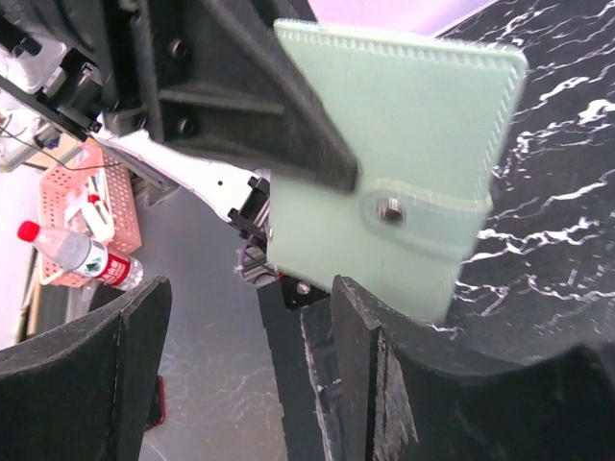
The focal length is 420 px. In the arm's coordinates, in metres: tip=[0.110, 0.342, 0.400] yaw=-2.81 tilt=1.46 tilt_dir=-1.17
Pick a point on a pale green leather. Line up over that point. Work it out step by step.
Pale green leather: pixel (418, 93)
Going straight down, the gripper lands at: (458, 420)
Gap right in the image ~ 0.073 m, after correcting for the viewing angle (in raw pixels, the point is left of the landing spot)
Gap up in the image ~ 0.033 m
Image right, in the arm's axes = (cos(yaw), sin(yaw)) = (cos(-2.81), sin(-2.81)) = (-0.946, -0.326)
Image up, in the arm's axes = (-sin(yaw), cos(yaw)) = (0.326, -0.946)
Move = gap right * image right + gap up * image up = 0.073 * (-0.946, -0.326) + 0.033 * (0.326, -0.946) = (-0.058, -0.055) m
Target = tip + move = (0.110, 0.342) + (-0.058, -0.055) = (0.052, 0.287) m
Distance to move = sqrt((-0.058)**2 + (-0.055)**2) = 0.080 m
Lined up before the move (within 0.02 m)? 0.080 >= 0.02, so no
